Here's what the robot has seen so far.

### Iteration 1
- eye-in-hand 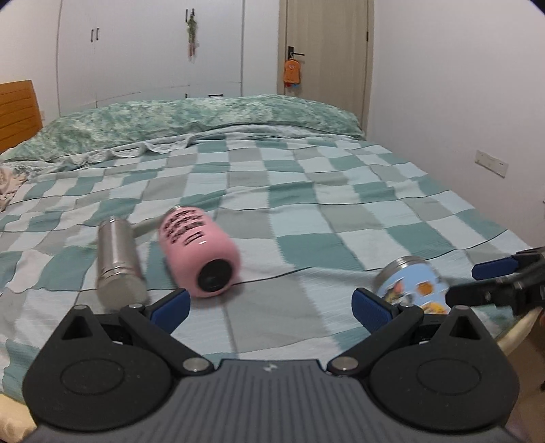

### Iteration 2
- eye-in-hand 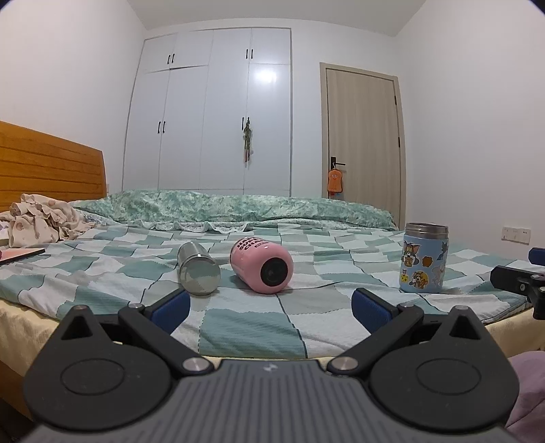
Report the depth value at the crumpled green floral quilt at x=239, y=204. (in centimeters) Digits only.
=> 126.8
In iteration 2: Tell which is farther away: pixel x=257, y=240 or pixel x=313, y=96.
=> pixel x=313, y=96
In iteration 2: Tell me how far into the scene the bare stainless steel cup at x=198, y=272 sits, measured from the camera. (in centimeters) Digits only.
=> 36.5
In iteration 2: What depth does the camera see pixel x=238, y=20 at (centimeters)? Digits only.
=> 219.6
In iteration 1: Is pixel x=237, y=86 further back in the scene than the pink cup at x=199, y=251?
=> Yep.
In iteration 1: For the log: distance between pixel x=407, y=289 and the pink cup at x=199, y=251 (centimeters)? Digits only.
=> 21.1
